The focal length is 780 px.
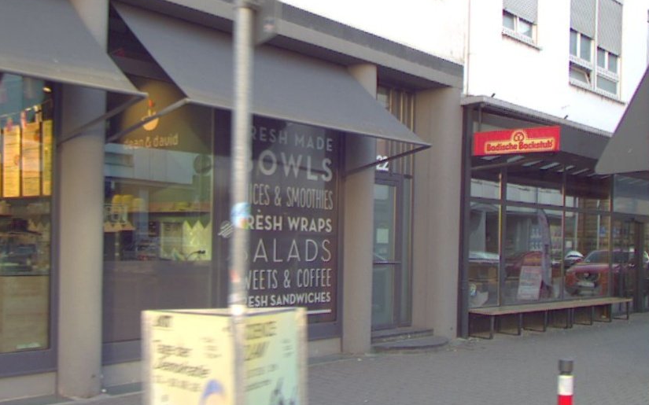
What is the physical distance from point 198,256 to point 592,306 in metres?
10.8

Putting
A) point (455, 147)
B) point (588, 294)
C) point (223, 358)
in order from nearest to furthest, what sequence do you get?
point (223, 358) < point (455, 147) < point (588, 294)

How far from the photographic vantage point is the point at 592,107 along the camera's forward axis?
16.5 metres

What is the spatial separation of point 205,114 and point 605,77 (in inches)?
421

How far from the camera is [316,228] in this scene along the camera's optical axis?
1044cm

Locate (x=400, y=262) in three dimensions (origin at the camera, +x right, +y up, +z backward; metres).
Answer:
(1.15, -0.89, -12.27)

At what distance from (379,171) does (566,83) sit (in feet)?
18.1

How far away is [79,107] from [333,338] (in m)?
4.92

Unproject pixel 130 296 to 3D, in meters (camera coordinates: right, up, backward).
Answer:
(-2.05, -0.96, -8.01)

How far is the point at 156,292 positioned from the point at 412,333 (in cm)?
470

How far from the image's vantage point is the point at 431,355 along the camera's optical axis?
34.6 feet

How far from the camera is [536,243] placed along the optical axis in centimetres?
1883

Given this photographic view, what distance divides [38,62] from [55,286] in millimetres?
2367

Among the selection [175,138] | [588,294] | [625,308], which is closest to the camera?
[175,138]

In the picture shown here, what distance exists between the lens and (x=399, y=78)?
476 inches

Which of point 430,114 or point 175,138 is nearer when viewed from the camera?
point 175,138

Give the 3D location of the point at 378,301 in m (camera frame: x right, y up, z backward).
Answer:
(0.79, -1.44, -11.93)

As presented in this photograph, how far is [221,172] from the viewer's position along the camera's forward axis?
9069 mm

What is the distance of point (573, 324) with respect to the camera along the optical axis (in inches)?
589

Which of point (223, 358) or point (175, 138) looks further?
point (175, 138)

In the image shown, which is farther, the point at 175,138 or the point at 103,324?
the point at 175,138

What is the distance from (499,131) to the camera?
12268mm

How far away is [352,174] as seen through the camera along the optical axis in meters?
10.8
